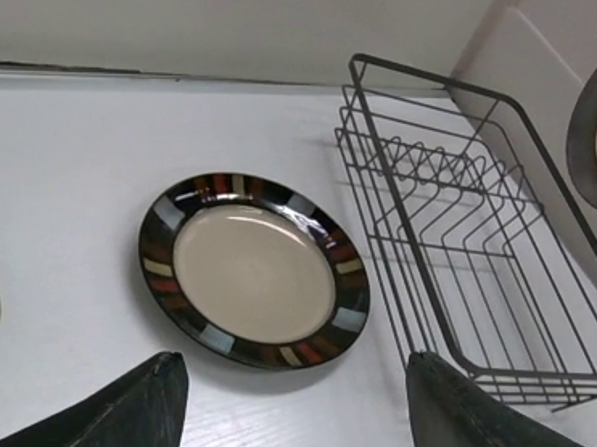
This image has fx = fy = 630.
Question: Edge to edge, how wide is the plate at (251, 267)?
Answer: The plate at (251, 267): about 0.217 m.

Question: Between the rack at (483, 288) and the plate at (251, 267), which is further from where the shot was taken?
Answer: I think the rack.

Question: need distance the plate at (251, 267) to the rack at (483, 288)
Answer: Close to 0.294 m.

